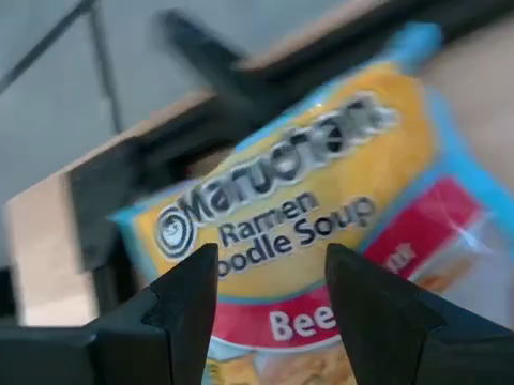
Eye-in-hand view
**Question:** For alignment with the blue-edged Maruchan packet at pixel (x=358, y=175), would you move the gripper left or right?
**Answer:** right

